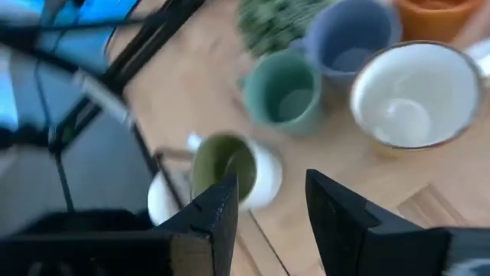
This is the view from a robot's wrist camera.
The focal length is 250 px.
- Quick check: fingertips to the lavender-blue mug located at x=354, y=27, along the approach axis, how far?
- 214 millimetres
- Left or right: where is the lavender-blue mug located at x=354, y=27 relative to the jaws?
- Right
